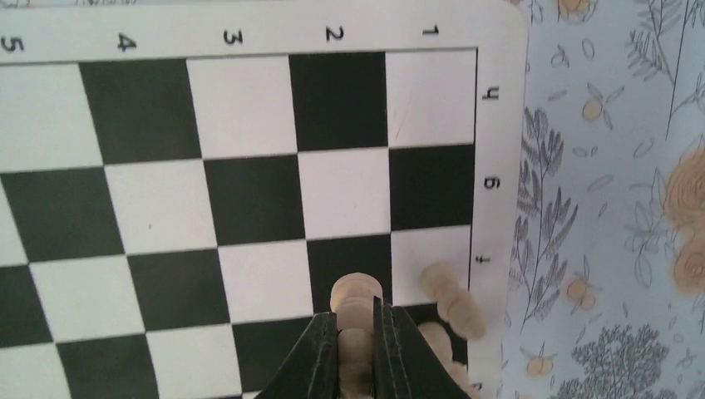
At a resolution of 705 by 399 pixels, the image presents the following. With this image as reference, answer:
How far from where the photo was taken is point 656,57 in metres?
0.152

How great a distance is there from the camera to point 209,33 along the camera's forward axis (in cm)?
12.8

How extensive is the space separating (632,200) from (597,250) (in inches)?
1.12

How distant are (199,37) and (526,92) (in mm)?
131

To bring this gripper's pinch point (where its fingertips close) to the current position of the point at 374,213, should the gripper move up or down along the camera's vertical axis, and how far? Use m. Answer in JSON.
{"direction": "up", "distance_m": 0.029}

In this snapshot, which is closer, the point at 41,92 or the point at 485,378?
the point at 41,92

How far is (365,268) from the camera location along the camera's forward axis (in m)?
0.161

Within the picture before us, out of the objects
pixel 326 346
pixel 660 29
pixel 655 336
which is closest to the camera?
pixel 326 346

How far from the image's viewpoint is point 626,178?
16.6cm

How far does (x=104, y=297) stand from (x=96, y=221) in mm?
34

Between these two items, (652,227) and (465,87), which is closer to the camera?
(465,87)

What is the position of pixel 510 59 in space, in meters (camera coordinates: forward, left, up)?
(0.143, -0.063, 0.058)

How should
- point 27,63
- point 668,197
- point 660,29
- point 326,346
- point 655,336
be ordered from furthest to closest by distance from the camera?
1. point 655,336
2. point 668,197
3. point 660,29
4. point 27,63
5. point 326,346

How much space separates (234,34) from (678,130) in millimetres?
198

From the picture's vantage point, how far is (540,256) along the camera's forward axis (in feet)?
0.563

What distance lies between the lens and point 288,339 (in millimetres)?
165

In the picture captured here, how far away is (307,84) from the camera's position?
0.137m

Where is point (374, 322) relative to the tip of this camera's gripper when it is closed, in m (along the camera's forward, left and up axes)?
(-0.010, -0.003, 0.005)

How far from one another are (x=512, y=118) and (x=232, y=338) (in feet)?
0.514

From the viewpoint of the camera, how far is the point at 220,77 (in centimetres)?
13.3

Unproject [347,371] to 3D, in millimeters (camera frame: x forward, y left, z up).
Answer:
(83, 1, -39)

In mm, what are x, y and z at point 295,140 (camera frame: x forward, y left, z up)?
(142, 23, 25)

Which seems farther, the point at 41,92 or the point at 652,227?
the point at 652,227

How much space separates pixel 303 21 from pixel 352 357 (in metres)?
0.115

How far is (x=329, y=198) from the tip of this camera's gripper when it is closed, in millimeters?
66

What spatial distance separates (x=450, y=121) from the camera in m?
0.147

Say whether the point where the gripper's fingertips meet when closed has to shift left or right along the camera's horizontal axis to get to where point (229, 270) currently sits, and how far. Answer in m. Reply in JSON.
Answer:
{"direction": "left", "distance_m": 0.055}
